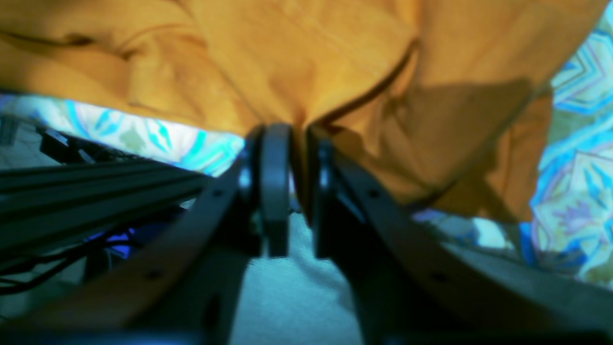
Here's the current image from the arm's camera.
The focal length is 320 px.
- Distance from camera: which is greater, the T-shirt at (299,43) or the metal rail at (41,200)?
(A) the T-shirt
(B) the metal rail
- (B) the metal rail
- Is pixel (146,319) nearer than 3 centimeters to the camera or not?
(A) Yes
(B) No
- (B) No
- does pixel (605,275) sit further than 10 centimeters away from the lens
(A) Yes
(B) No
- (A) Yes
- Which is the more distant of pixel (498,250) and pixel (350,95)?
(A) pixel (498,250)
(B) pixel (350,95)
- (A) pixel (498,250)
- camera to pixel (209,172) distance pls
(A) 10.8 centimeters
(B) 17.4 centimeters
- (B) 17.4 centimeters
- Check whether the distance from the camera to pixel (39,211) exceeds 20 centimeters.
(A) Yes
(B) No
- (A) Yes
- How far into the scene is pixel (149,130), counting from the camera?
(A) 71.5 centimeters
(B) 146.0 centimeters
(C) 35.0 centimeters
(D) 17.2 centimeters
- (D) 17.2 centimeters
